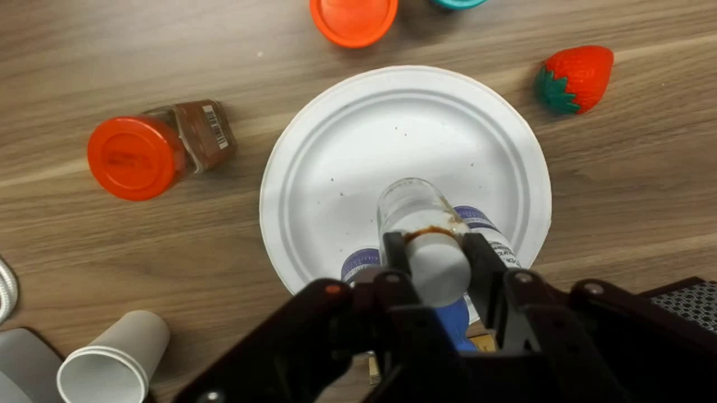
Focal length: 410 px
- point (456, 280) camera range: 0.16 m
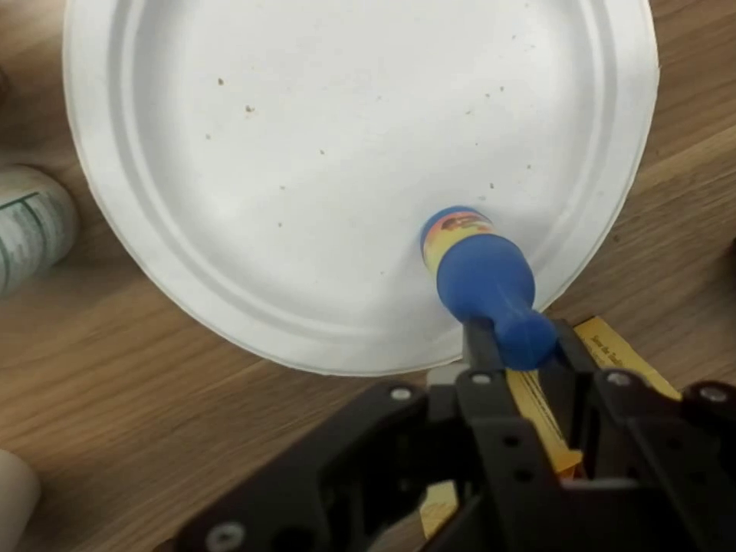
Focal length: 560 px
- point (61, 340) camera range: 0.26 m
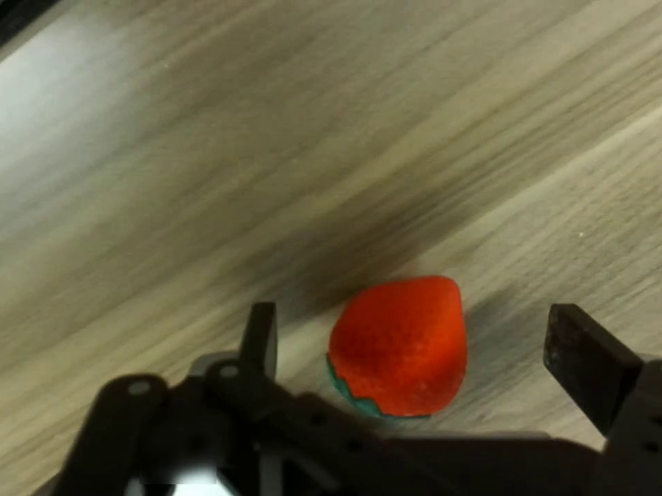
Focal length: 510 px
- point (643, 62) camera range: 0.16 m
